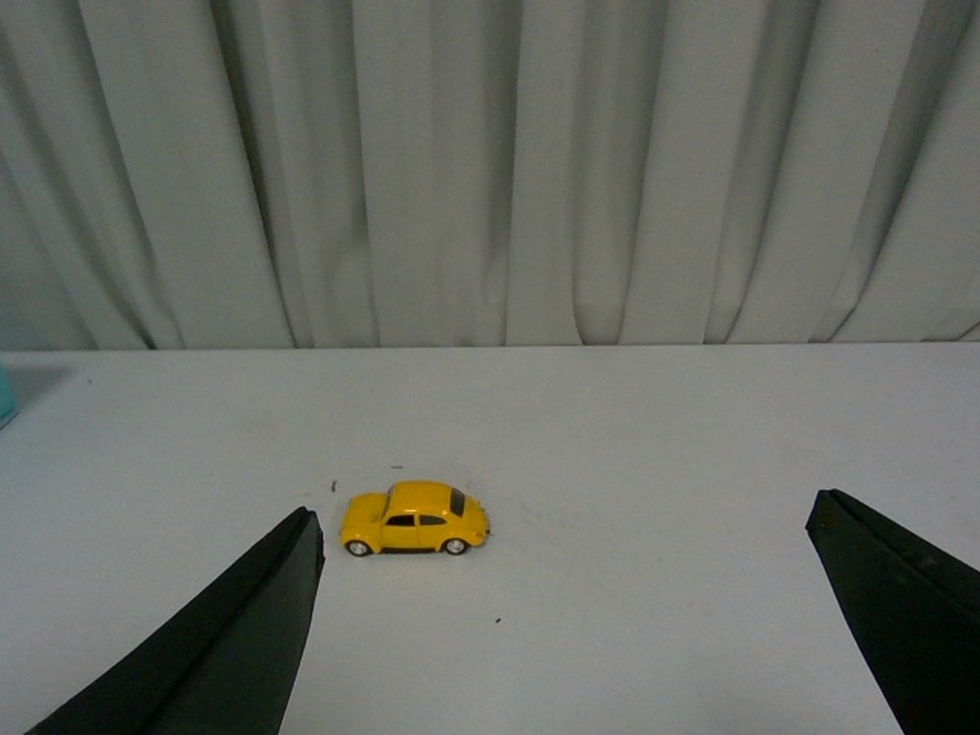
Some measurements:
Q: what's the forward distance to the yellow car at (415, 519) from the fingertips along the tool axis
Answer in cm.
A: About 22.3cm
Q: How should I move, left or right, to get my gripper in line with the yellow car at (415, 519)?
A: Left
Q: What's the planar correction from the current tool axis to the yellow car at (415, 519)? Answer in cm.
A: Left 5.8cm, then down 21.4cm
